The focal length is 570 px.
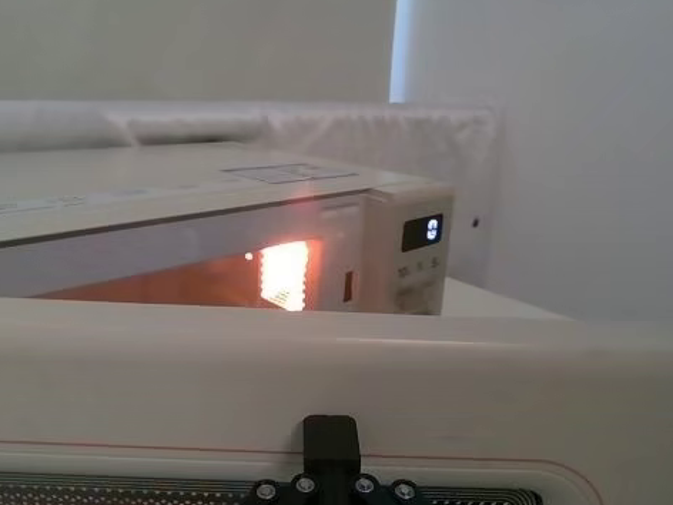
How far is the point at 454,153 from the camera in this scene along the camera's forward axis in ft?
3.161

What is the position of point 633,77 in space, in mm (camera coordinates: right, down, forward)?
(446, -264, 870)

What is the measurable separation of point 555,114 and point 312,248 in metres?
0.718

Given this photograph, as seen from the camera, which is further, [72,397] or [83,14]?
[83,14]

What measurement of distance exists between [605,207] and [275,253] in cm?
73.2

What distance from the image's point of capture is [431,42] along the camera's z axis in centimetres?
104.9

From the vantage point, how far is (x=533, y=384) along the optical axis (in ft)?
0.561

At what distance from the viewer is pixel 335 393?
0.543ft

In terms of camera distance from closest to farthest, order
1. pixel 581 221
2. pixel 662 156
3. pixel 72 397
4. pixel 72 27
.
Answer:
pixel 72 397
pixel 72 27
pixel 662 156
pixel 581 221

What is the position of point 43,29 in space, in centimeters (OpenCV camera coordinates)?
(-31.6, -24.1, 57.7)

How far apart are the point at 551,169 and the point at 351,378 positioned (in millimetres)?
901

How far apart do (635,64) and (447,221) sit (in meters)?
0.613

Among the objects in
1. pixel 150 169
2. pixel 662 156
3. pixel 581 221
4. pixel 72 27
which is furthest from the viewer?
pixel 581 221

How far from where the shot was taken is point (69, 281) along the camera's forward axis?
241mm

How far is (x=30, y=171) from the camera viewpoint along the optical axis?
384 millimetres

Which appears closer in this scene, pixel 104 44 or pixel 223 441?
pixel 223 441

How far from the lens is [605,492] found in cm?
17.9

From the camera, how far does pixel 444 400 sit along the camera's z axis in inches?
6.66

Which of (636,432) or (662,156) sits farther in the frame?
(662,156)

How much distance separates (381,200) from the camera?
1.291 ft

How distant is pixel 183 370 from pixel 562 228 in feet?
3.046

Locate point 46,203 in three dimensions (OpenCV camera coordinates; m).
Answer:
(-0.155, -0.026, 0.291)

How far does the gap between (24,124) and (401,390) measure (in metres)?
0.452
